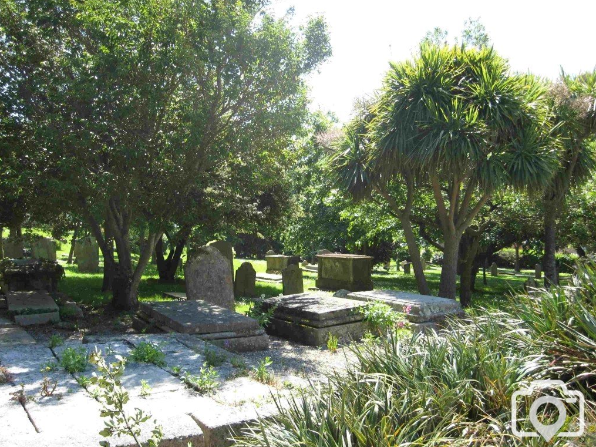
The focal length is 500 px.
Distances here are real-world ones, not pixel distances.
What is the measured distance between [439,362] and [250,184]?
7307 millimetres

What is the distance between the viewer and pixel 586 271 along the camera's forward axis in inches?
183

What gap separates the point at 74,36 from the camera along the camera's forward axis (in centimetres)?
925

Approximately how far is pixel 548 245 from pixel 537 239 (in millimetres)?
4795

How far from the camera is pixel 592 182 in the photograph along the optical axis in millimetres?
15347

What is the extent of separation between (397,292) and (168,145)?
4.98 metres

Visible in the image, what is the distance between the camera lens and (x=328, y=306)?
7.84 metres

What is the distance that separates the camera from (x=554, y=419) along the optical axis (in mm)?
2981

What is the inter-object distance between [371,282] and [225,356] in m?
11.0

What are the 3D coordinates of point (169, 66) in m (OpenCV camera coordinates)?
(-2.10, -2.56, 8.15)

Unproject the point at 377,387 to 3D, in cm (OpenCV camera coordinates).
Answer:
(52, 108, 328)

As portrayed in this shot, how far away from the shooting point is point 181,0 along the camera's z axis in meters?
8.14

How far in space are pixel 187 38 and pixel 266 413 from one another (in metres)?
6.78

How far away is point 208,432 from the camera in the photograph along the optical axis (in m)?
3.26

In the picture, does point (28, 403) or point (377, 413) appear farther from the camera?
point (28, 403)

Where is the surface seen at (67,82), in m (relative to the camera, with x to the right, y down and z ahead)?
(-3.79, -2.32, 8.24)

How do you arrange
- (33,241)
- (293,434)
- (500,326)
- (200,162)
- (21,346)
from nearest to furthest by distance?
(293,434), (500,326), (21,346), (200,162), (33,241)

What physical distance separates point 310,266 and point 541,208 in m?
15.9

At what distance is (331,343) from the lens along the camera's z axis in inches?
274

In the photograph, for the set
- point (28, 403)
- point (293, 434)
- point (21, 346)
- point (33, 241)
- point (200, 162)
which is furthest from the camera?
point (33, 241)

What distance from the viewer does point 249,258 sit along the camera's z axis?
37219 mm

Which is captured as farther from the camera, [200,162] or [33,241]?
[33,241]

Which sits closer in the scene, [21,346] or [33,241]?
[21,346]
